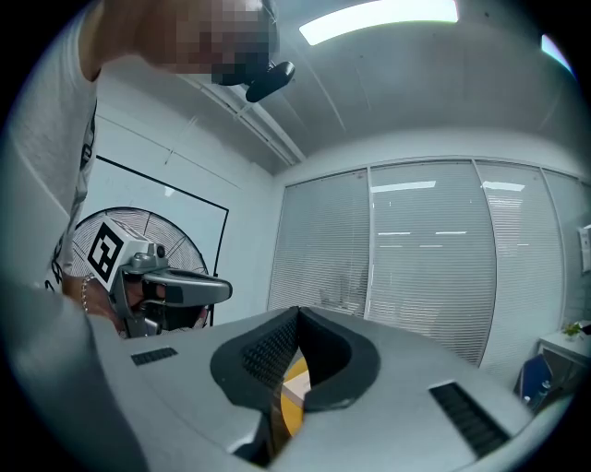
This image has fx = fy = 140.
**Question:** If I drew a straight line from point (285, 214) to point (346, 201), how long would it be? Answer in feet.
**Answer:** 2.6 feet

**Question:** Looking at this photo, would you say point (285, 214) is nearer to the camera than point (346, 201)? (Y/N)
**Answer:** N

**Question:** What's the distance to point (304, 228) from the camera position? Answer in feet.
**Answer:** 5.3 feet

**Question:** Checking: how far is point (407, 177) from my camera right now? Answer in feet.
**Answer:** 3.6 feet

